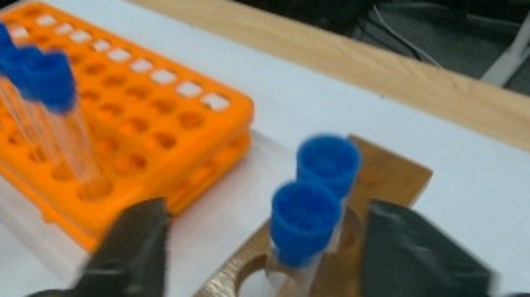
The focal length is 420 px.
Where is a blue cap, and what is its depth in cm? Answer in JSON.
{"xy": [303, 203], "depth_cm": 10.0}
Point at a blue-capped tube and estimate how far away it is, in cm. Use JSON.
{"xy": [49, 70], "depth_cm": 15.0}
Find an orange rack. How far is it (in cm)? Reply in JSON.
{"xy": [168, 118], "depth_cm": 24.0}
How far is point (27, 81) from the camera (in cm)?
15.3
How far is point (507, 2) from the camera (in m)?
1.69
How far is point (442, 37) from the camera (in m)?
1.56
